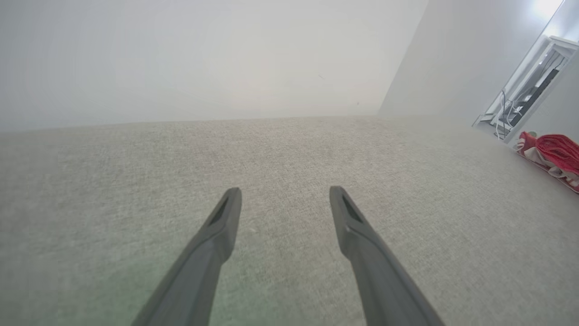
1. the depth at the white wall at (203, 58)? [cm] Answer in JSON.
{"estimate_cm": 35.7}
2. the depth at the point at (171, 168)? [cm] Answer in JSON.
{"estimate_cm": 19.8}
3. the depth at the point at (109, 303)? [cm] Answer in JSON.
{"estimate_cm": 11.2}
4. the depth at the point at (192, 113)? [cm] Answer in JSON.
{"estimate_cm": 39.8}
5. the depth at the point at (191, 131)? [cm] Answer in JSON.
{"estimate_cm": 25.1}
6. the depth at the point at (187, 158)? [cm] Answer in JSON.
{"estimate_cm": 21.0}
